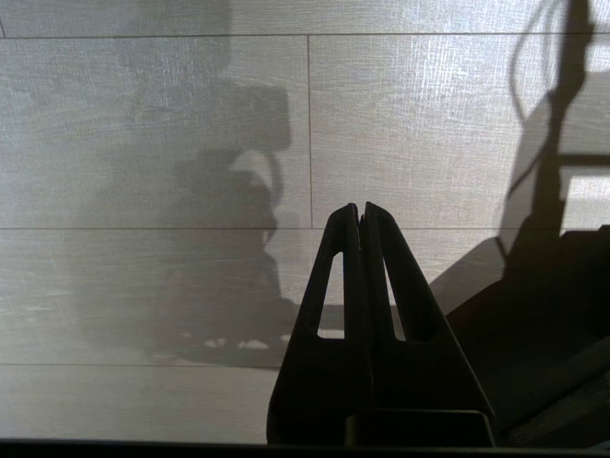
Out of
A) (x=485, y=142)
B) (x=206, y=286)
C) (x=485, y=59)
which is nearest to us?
(x=485, y=59)

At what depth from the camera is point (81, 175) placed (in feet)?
1.489

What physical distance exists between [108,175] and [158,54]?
0.139m

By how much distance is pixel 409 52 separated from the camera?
382 millimetres

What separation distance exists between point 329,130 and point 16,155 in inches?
13.09

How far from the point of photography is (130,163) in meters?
0.444

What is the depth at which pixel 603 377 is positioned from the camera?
0.282 metres

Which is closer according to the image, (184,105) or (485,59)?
(485,59)

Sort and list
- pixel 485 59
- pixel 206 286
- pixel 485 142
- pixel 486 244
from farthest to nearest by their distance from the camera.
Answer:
pixel 206 286, pixel 486 244, pixel 485 142, pixel 485 59

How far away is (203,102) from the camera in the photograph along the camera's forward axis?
1.357ft

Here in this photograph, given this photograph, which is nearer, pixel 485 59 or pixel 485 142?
pixel 485 59

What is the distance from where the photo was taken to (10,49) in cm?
40.8

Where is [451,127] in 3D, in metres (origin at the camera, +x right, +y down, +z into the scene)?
(0.146, -0.101, 0.406)

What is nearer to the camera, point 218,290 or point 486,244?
point 486,244

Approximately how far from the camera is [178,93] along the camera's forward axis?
1.350 feet

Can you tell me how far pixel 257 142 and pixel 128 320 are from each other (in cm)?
28.4

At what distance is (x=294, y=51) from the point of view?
1.275 ft

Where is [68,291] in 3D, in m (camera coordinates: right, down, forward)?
(-0.287, 0.076, 0.516)

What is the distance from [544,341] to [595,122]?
26.4 centimetres

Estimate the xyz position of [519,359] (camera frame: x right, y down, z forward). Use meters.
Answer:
(0.270, 0.163, 0.505)

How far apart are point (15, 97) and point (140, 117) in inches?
4.93

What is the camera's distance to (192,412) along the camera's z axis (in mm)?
584

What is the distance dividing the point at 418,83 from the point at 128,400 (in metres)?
0.552
